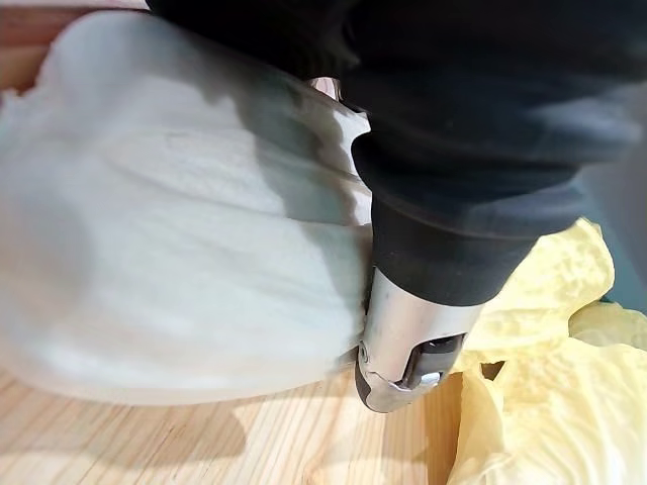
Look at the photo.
How far into the scene is the spot at 180,139, counting from the camera? Answer in a sentence.
=> I'd estimate 0.070 m.
How far into the scene is the spot at 128,313, counting from the camera? Answer in a sentence.
=> I'd estimate 0.065 m.
How far into the scene is the spot at 79,452, counting from the camera? Answer in a sentence.
=> I'd estimate 0.105 m.
How far into the scene is the spot at 18,243, counting from the camera? Answer in a sentence.
=> I'd estimate 0.062 m.
How far into the scene is the spot at 543,227, counting from the camera? Answer in a sentence.
=> I'd estimate 0.051 m.
How far into the scene is the spot at 75,126, counting from the camera? Answer in a sentence.
=> I'd estimate 0.065 m.
Depth reading at the spot at 69,181? Answer in a sentence.
=> That's 0.063 m.
What's the spatial distance between the spot at 543,227 and the spot at 180,139? Tell me briefly.
=> Close to 0.076 m.
